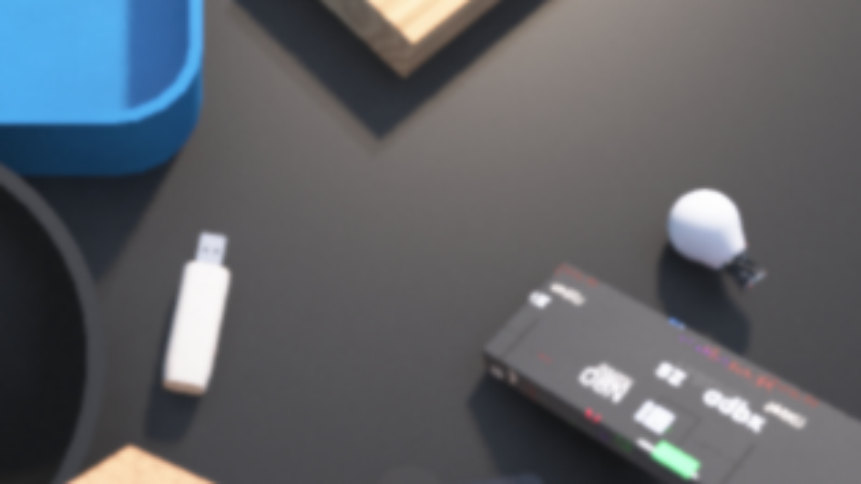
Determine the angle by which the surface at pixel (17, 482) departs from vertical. 42 degrees
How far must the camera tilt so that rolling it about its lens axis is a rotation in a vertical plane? 65 degrees
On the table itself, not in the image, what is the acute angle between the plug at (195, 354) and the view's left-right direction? 83 degrees
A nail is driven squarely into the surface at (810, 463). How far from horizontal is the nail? 64 degrees
